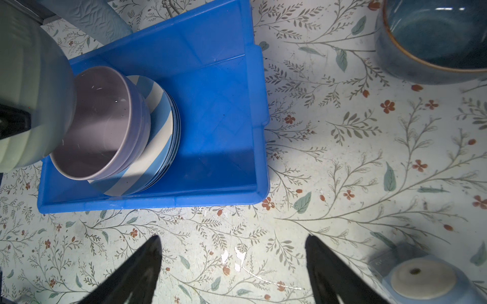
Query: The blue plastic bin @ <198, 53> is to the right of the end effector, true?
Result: nope
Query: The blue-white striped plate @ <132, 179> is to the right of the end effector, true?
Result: nope
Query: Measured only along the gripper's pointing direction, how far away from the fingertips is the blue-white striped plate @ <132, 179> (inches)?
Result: 6.7 in
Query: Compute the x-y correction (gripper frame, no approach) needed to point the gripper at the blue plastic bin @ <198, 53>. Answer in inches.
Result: left by 2.3 in / up by 3.6 in
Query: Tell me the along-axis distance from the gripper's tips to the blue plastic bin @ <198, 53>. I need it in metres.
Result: 0.269 m
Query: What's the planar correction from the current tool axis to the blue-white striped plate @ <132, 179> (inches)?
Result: left by 6.5 in / down by 3.3 in
